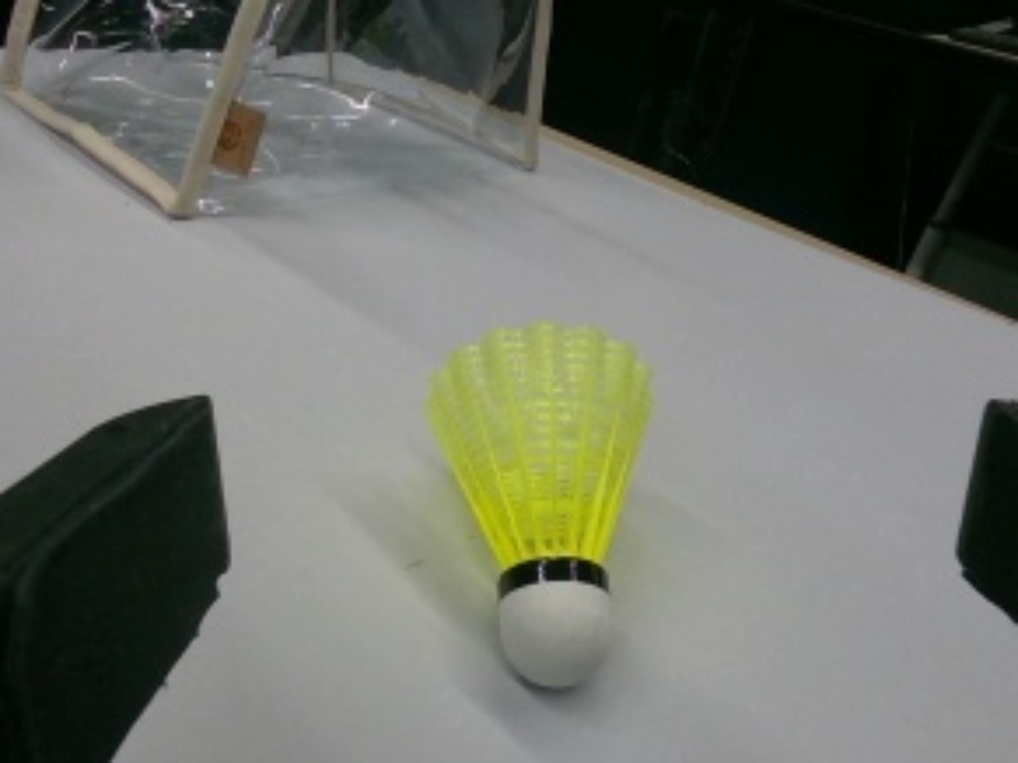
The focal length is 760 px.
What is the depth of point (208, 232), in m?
0.345
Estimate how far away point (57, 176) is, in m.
0.365
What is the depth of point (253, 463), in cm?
22.2
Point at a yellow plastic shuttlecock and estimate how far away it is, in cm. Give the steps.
Pixel: (540, 390)
Opposite edges: (500, 628), (552, 324)
Apparent size = √((552 − 500)² + (628 − 324)²) = 308 px
True size ≈ 7.4 cm
Depth = focal length × true size / apparent size = 760 × 7.4 / 308 = 18.3 cm
